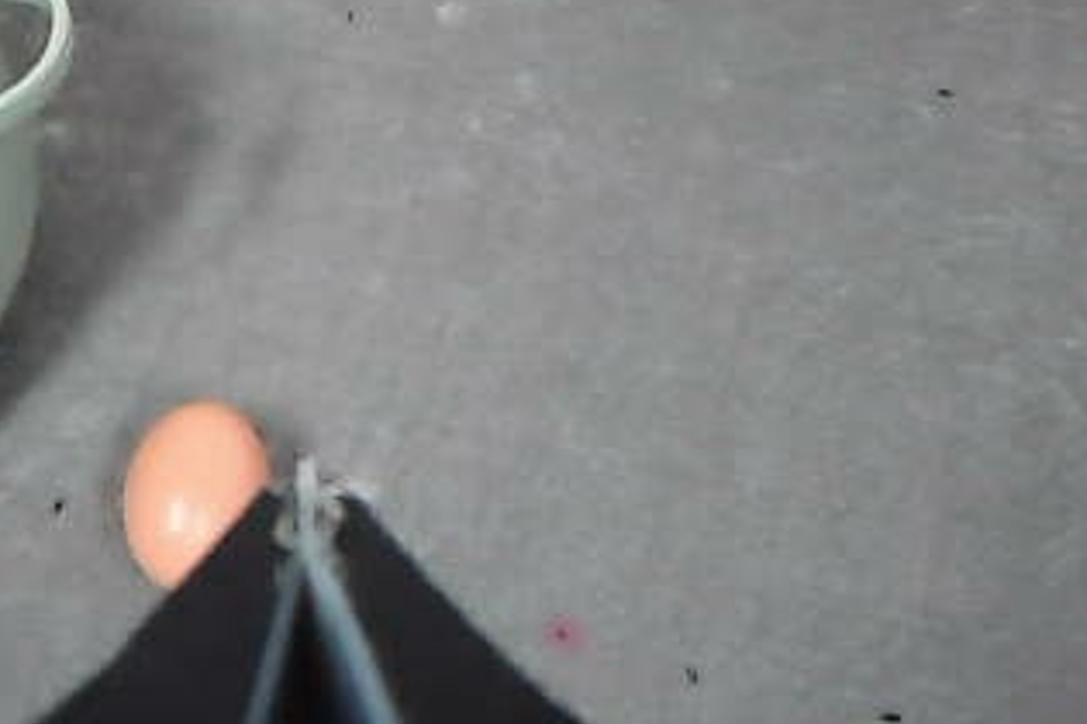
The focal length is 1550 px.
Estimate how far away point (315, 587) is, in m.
0.108
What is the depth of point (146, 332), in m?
0.520
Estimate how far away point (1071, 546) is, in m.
0.444
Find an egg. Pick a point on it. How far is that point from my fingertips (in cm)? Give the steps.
Where the fingertips would meet: pixel (319, 523), depth ~ 13.4 cm
Egg: pixel (198, 470), depth ~ 44.3 cm
Forward = object depth - fingertip depth = 44.3 - 13.4 = 30.9 cm
Right of the fingertips ~ -3.5 cm
Down from the fingertips ~ 4.5 cm
Total distance = sqrt(forward**2 + right**2 + down**2) = sqrt(30.9**2 + (-3.5)**2 + 4.5**2) = 31.4 cm
